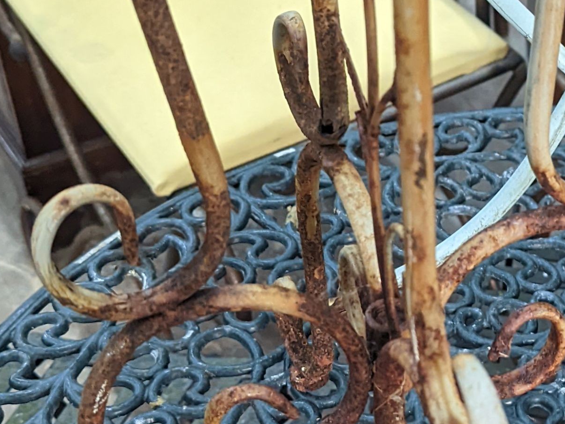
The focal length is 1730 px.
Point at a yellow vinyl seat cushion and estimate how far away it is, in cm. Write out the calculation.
Location: (212, 19)
Edge pixels: (25, 27), (492, 31)
Span in the image = sqrt((492 - 25)^2 + (31 - 27)^2) = 467 px
Physical span ≈ 34.7 cm
Distance from the camera = focal length * physical span / span in the image = 1730 * 34.7 / 467 = 128.5 cm
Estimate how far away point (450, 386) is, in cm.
60.0
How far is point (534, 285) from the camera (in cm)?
95.7
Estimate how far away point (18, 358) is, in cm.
90.3
